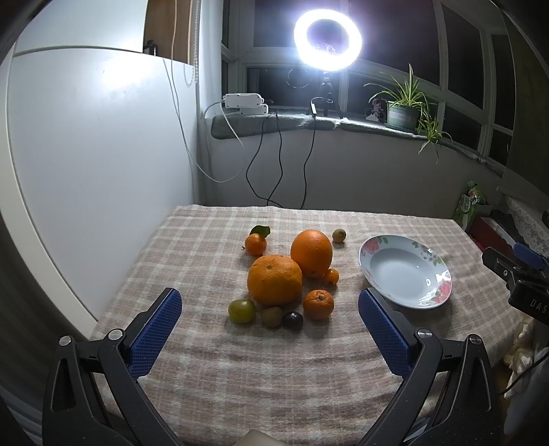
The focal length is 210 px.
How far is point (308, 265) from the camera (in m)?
0.291
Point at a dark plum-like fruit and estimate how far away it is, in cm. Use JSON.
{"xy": [292, 320], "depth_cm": 23.8}
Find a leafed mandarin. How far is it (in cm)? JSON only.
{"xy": [256, 244], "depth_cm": 35.0}
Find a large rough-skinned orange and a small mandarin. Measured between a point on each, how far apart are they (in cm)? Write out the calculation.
Large rough-skinned orange: pixel (275, 280), depth ≈ 25.1 cm
Small mandarin: pixel (318, 304), depth ≈ 24.1 cm
Gap in the image plane ≈ 6.1 cm
Depth gap = 25.1 - 24.1 = 1.0 cm
Distance = sqrt(gap in the image plane^2 + depth gap^2) = sqrt(6.1^2 + 1.0^2) = 6.2 cm
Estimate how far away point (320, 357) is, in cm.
20.7
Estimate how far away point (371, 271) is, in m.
0.305
